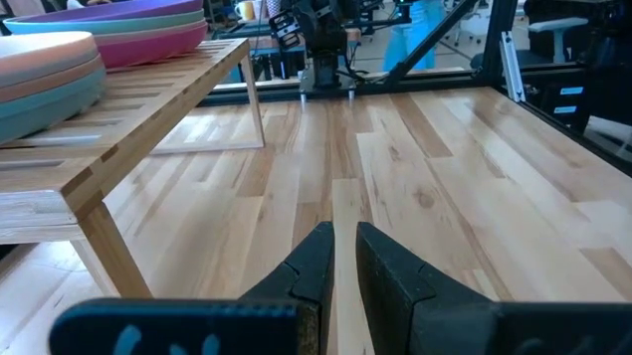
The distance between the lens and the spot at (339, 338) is 243 millimeters.
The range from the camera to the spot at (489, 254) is 301 millimeters.
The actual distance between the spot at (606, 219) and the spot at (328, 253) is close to 387 millimeters.
